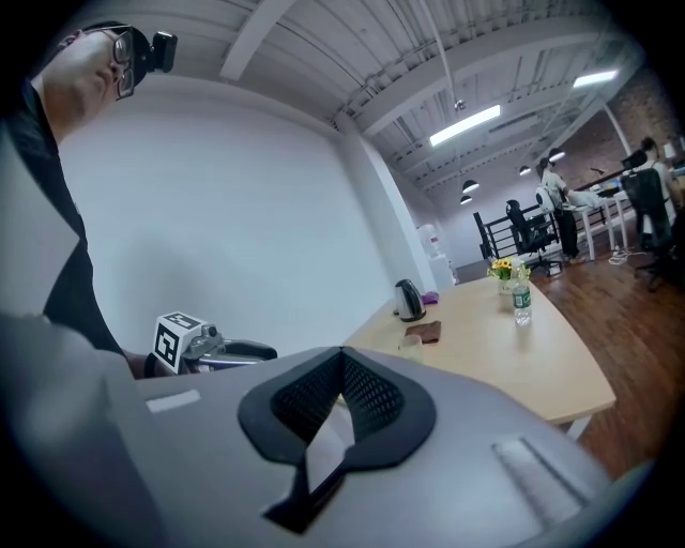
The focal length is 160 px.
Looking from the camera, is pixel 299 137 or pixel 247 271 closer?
pixel 247 271

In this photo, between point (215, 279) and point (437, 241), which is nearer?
point (215, 279)

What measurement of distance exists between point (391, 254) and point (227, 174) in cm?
147.3

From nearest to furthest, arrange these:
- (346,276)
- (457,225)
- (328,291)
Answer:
(328,291), (346,276), (457,225)

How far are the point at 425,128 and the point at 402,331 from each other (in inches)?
133.13

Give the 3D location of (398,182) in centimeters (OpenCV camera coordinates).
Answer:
(116.3, -185.1, 308.3)

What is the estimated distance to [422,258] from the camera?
170.2 cm

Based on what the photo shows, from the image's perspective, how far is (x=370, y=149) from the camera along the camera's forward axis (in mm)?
1629

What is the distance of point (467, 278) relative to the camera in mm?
3141

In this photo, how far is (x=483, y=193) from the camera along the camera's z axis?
396.5cm

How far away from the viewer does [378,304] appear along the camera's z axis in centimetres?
128.7

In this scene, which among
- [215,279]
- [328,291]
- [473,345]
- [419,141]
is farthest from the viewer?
[419,141]

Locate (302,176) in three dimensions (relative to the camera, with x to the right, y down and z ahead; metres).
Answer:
(-0.305, -0.693, 1.076)

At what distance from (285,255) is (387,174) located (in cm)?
164.2

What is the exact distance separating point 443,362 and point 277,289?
2.436 feet

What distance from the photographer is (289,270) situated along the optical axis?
0.81 m

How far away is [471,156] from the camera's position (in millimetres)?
3256

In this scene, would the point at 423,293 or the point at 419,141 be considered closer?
the point at 423,293

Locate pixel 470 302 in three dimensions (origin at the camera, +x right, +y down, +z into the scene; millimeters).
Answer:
(665, 171, 712)

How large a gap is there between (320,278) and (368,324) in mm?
440

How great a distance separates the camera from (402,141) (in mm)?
2462

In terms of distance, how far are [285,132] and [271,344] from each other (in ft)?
5.12

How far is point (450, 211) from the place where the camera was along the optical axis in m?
4.85
